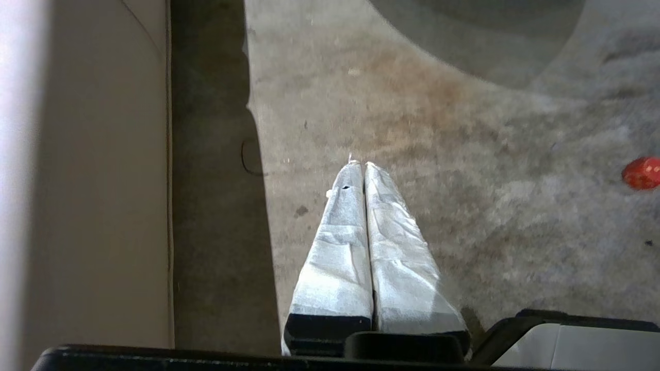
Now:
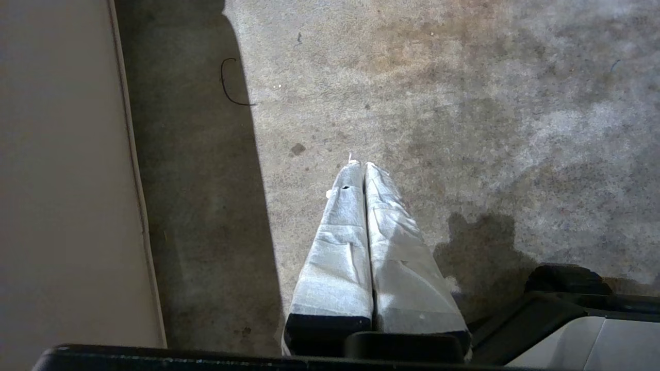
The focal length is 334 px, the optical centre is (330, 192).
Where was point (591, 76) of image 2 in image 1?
[536, 154]
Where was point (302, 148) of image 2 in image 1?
[305, 210]
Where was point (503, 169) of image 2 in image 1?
[476, 228]
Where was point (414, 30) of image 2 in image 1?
[395, 120]
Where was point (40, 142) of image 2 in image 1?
[119, 178]
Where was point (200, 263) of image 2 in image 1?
[208, 313]
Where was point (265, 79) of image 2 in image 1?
[277, 155]
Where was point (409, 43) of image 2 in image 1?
[392, 129]
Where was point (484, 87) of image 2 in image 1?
[454, 162]
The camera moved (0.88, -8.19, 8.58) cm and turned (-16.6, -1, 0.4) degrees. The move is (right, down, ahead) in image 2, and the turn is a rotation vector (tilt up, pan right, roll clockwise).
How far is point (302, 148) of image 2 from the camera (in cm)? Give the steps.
Same point in image 1: (305, 210)
Lens distortion: small
Without the rotation = (305, 210) rotated by (16.6, 1, -0.4) degrees = (310, 112)
Disparity in y = 112 - 148 = -36 px
Pixels from centre = 112 - 192 = -80 px
Depth = (focal length * move down - pixels from centre * move ahead) / disparity = (334 * (-8.19) - (-80) * 8.58) / (-36) = (-2735.46 - (-686.4)) / (-36) = -2049.06 / (-36) = 56.9 cm
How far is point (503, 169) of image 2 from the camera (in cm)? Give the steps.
Same point in image 1: (476, 228)
Lens distortion: small
Without the rotation = (476, 228) rotated by (16.6, 1, -0.4) degrees = (485, 129)
Disparity in y = 129 - 169 = -40 px
Pixels from centre = 129 - 192 = -63 px
Depth = (focal length * move down - pixels from centre * move ahead) / disparity = (334 * (-8.19) - (-63) * 8.58) / (-40) = (-2735.46 - (-540.54)) / (-40) = -2194.92 / (-40) = 54.9 cm
